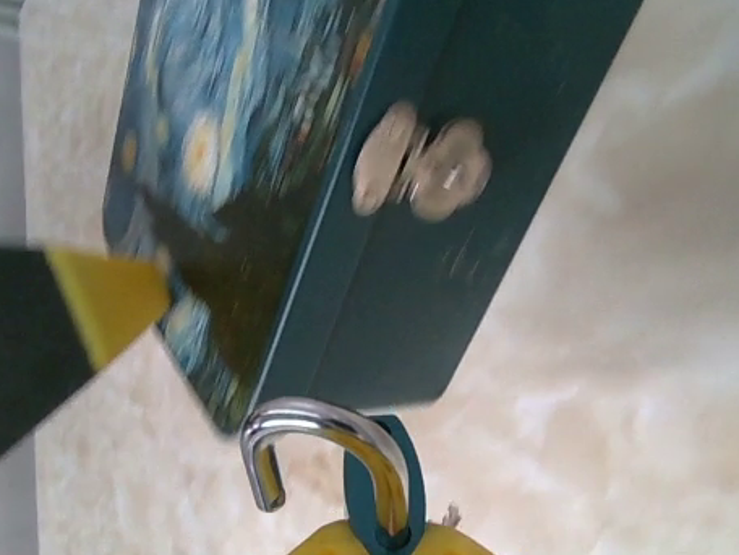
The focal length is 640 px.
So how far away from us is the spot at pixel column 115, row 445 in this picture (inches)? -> 17.8in.
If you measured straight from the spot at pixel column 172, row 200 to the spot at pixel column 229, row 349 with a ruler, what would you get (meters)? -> 0.056m.
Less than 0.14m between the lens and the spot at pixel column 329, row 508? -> No.
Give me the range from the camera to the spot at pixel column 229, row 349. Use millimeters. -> 167mm.
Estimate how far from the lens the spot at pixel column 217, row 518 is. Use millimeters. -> 330mm.
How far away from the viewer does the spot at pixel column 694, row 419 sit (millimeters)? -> 147mm.
